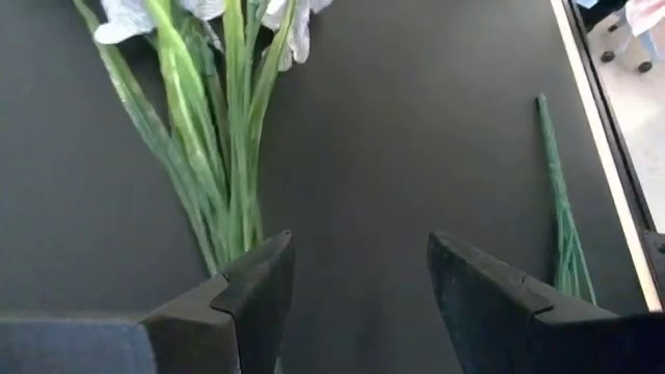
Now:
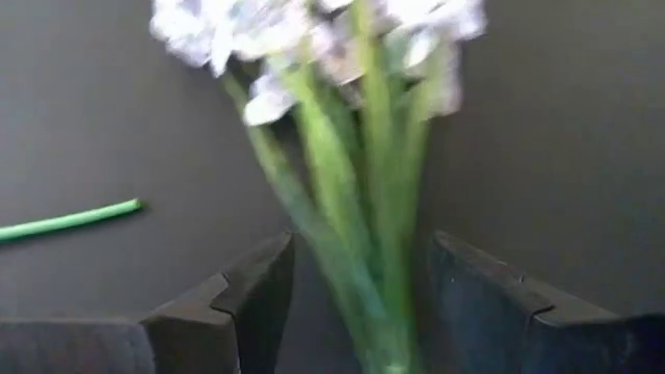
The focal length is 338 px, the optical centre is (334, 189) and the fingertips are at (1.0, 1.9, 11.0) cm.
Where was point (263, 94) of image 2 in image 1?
[115, 10]
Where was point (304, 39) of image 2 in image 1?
out of view
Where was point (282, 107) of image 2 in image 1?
[136, 29]
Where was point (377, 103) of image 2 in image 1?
[235, 45]
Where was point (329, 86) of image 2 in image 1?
[188, 20]
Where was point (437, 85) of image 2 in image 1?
[291, 36]
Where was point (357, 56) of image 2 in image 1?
out of view
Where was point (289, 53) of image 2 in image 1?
out of view
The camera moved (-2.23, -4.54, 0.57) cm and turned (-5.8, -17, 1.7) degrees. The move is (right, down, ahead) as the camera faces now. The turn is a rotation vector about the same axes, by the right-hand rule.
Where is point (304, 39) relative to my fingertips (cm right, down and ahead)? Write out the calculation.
Same point in image 1: out of view, so can't triangulate
Depth ≈ 12.3 cm
Right of the camera = (x - centre x) * depth / focal length = (304 - 334) * 12.3 / 338 = -1.1 cm
Down from the camera = (y - centre y) * depth / focal length = (39 - 189) * 12.3 / 338 = -5.5 cm
From the fingertips = (right, down, depth) - fingertips = (-1.1, -5.5, 12.3) - (1.0, 1.9, 11.0) = (-2.1, -7.4, 1.3) cm
Would the fingertips close on that exact spot? no
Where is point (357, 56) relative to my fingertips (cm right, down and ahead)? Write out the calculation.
Same point in image 1: out of view, so can't triangulate
Depth ≈ 12.6 cm
Right of the camera = (x - centre x) * depth / focal length = (357 - 334) * 12.6 / 338 = 0.9 cm
Down from the camera = (y - centre y) * depth / focal length = (56 - 189) * 12.6 / 338 = -5.0 cm
From the fingertips = (right, down, depth) - fingertips = (0.9, -5.0, 12.6) - (1.0, 1.9, 11.0) = (-0.1, -6.9, 1.6) cm
Would the fingertips close on that exact spot? no
